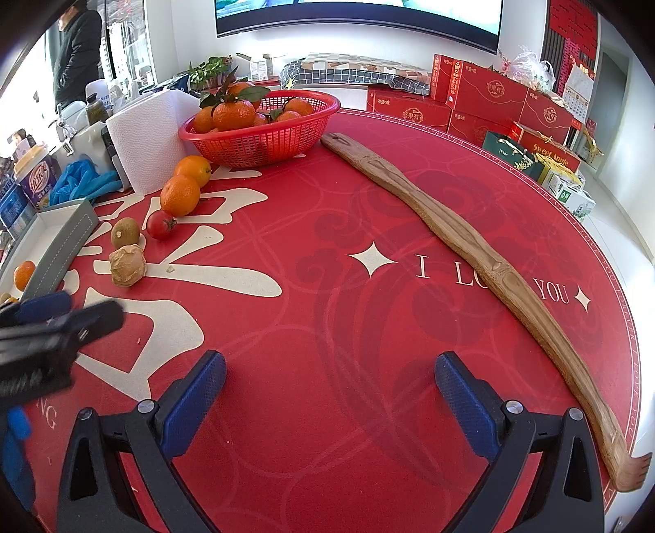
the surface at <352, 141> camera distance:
238 mm
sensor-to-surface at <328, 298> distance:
136 mm
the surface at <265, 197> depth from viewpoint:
190 mm
